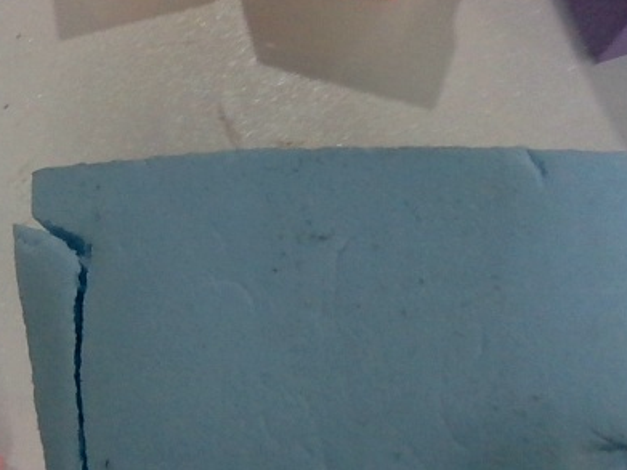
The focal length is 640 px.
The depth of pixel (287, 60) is 21.4 cm.
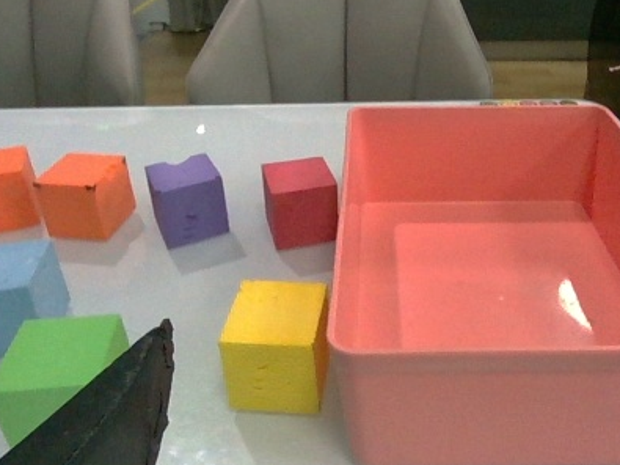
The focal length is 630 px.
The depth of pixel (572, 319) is 47.6 cm.
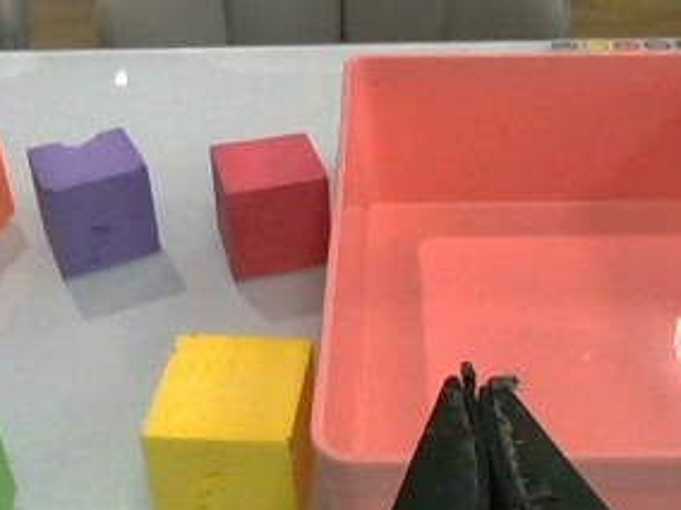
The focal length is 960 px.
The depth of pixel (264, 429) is 37.3 cm.
